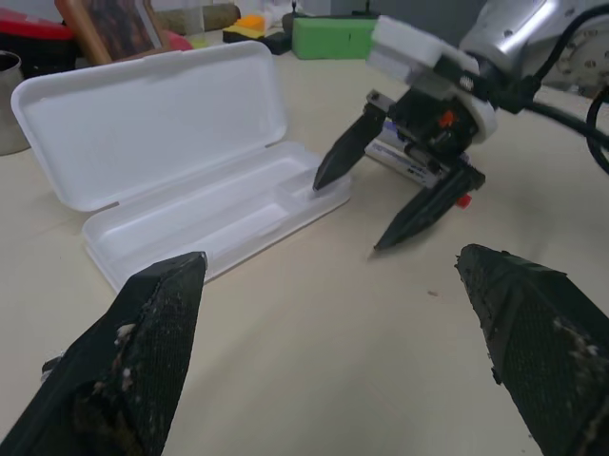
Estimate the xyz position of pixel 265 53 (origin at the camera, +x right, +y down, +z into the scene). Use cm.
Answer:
(-3.8, -17.0, 35.7)

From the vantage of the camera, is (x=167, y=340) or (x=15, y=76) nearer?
(x=167, y=340)

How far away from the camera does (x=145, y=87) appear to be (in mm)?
292

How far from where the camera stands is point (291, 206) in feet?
1.04

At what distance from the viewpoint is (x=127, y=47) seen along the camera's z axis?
539 millimetres

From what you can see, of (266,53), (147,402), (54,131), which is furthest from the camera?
(266,53)

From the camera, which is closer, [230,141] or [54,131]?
[54,131]

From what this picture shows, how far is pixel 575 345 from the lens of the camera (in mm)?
60

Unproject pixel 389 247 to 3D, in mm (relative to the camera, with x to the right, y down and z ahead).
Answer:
(62, 13, 273)

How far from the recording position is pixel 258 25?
0.73m

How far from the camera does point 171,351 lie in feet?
0.24

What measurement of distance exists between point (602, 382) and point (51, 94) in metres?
0.31

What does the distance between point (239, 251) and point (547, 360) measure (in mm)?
222

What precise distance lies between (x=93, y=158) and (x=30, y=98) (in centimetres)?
5.5

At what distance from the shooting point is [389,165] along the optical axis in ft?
1.26

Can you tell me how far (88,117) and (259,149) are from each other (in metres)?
0.16

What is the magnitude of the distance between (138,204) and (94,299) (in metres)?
0.08

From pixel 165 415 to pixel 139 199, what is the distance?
0.26 m

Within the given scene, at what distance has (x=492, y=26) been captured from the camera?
252mm

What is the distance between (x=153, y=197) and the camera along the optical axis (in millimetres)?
301

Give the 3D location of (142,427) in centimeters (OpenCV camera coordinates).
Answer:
(-2.7, 3.3, 6.1)

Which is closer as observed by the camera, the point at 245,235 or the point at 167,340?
the point at 167,340

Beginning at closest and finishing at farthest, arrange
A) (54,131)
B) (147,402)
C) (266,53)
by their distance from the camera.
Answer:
1. (147,402)
2. (54,131)
3. (266,53)
